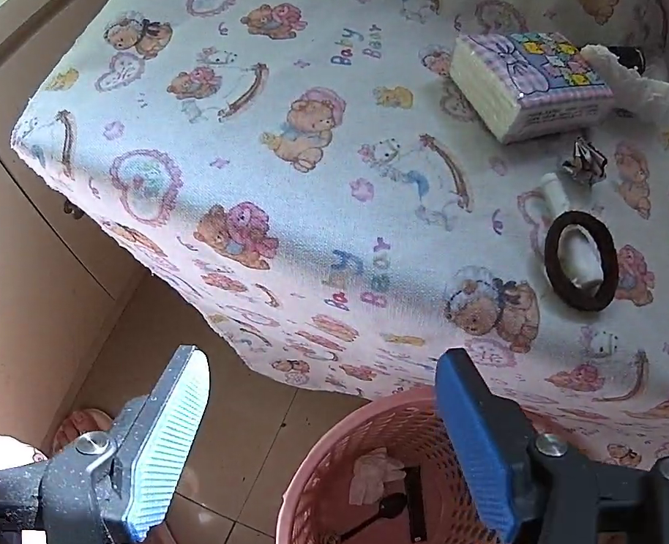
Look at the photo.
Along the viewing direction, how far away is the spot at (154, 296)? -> About 0.580m.
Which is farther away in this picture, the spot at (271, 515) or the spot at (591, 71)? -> The spot at (271, 515) sits farther back.
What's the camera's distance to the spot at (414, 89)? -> 0.201m or so.
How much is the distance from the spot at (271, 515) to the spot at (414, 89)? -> My estimate is 0.497m.
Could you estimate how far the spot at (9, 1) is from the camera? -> 0.190m or so.
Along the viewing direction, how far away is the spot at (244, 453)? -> Roughly 0.517m.
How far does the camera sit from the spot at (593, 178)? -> That's 0.182m.
